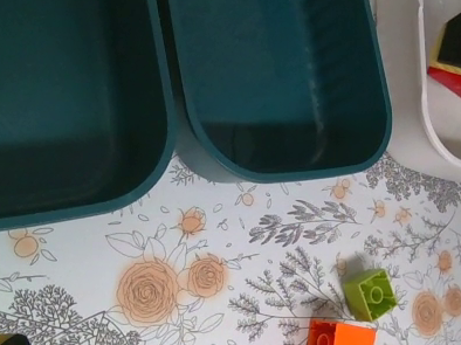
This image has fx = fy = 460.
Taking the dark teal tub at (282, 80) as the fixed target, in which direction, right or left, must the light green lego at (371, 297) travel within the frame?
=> left
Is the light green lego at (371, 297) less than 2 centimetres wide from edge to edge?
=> nope
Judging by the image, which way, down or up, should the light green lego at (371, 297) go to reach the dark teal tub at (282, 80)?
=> up
